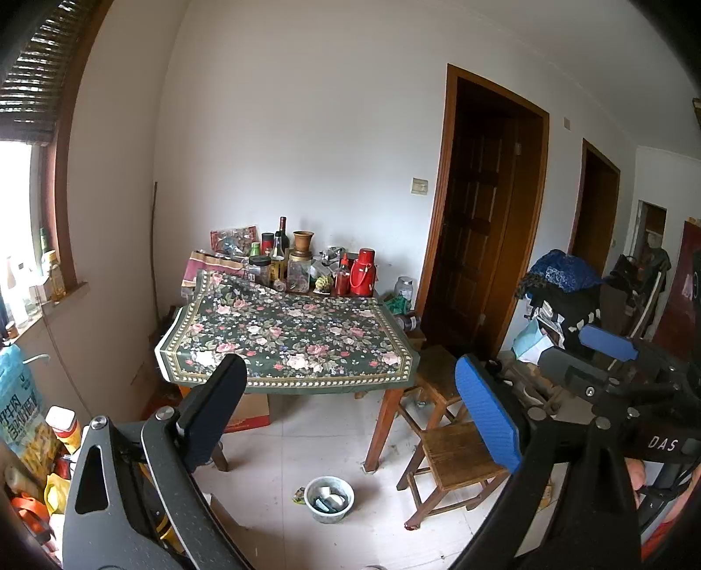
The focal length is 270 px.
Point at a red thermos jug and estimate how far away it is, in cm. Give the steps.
Position in the image: (363, 270)
Edge pixels: (360, 296), (366, 248)
Apparent span = √((366 - 360)² + (296 - 248)²) = 48 px
True span ≈ 19.5 cm
Depth = focal length × true span / apparent span = 270 × 19.5 / 48 = 109.7 cm
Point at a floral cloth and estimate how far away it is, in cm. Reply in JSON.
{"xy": [298, 343], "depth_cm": 75.8}
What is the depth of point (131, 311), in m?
0.971
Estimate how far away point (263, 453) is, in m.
1.049
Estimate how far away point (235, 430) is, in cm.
112.3
